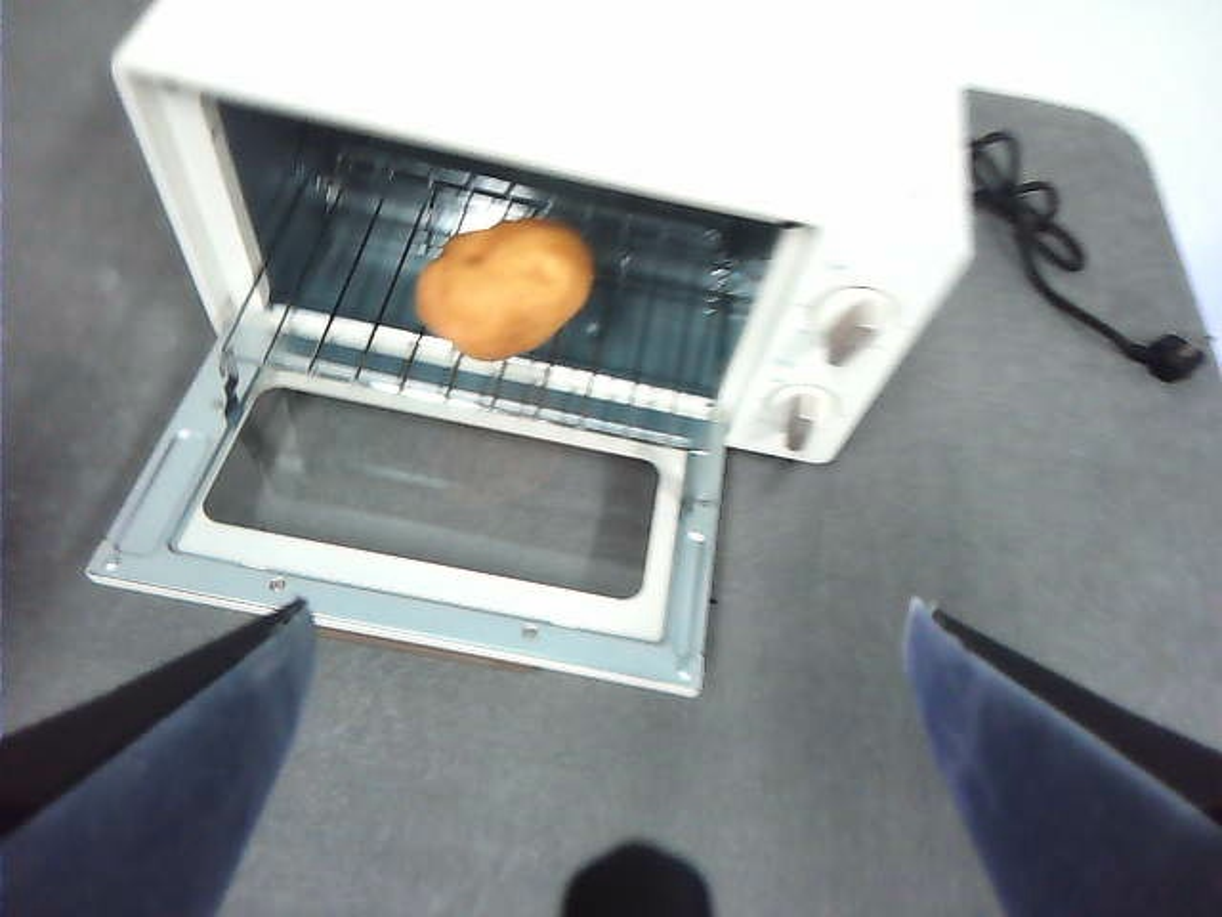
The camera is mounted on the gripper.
Q: Can you estimate how wide the potato at [505, 287] actually is? Tell me briefly.
A: The potato at [505, 287] has a width of 6.2cm.
Q: what is distance between the potato at [505, 287] and the oven at [571, 96]
Tell me briefly.
A: Between the potato at [505, 287] and the oven at [571, 96], the distance is 8.9cm.
Q: How long is the potato at [505, 287] at its longest point? Tell me briefly.
A: From one end to the other, the potato at [505, 287] is roughly 9.0cm.
Q: Depth to the oven at [571, 96], please. Tell me briefly.
A: From the viewpoint of this photo, the oven at [571, 96] is 36.7cm away.
